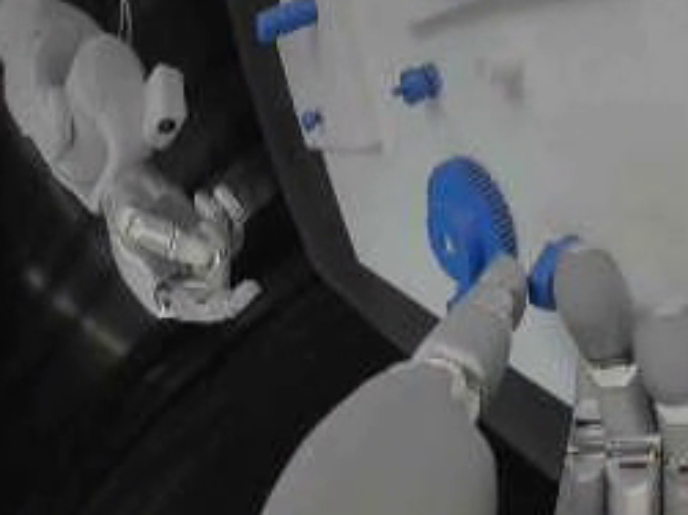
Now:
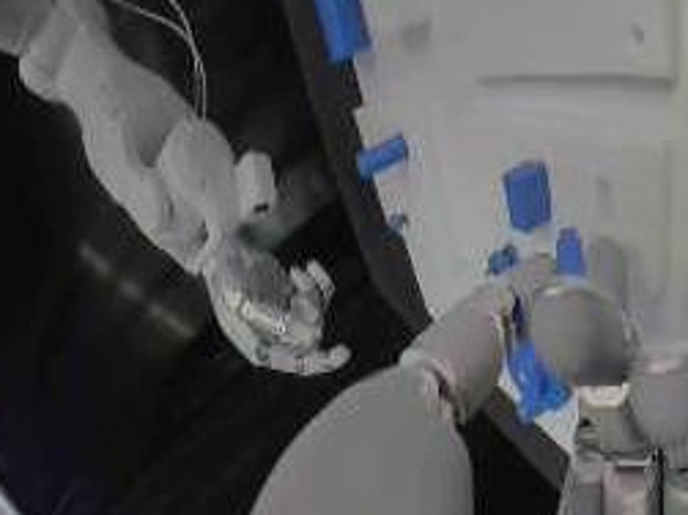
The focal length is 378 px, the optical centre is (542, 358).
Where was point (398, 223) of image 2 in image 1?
[311, 122]
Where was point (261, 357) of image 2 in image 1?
[161, 304]
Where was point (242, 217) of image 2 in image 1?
[146, 137]
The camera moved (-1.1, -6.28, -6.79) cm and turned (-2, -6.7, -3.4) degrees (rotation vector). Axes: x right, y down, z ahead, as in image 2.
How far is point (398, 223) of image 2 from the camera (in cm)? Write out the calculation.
Same point in image 1: (311, 122)
Lens distortion: too large to triangulate
Estimated depth ~ 31.0 cm
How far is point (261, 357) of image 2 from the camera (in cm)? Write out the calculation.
Same point in image 1: (161, 304)
Lens distortion: too large to triangulate
Estimated depth ~ 32.1 cm
